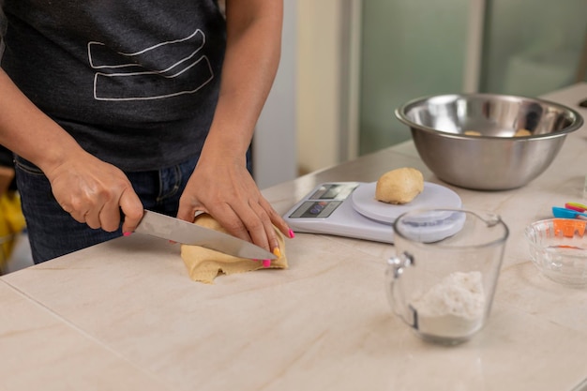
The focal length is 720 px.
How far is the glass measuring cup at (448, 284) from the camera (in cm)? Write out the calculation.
Edge pixels: (448, 208), (448, 343)
Physical span ≈ 13.9 cm
Span in pixels = 343 - 208 = 135 px
Distance from the camera = focal length · physical span / span in pixels = 720 · 13.9 / 135 = 74.1 cm
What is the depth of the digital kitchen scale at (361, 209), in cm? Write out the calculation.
Edge pixels: (290, 209), (460, 207)
Physical span ≈ 24.3 cm
Span in pixels = √((460 - 290)² + (209 - 207)²) = 170 px
Distance from the camera = focal length · physical span / span in pixels = 720 · 24.3 / 170 = 102.9 cm
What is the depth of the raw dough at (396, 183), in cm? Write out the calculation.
Edge pixels: (375, 185), (424, 185)
Physical span ≈ 6.8 cm
Span in pixels = 424 - 375 = 49 px
Distance from the camera = focal length · physical span / span in pixels = 720 · 6.8 / 49 = 99.9 cm
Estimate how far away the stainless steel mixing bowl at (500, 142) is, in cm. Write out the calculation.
Edge pixels: (396, 117), (583, 117)
Physical span ≈ 30.2 cm
Span in pixels = 583 - 396 = 187 px
Distance from the camera = focal length · physical span / span in pixels = 720 · 30.2 / 187 = 116.3 cm
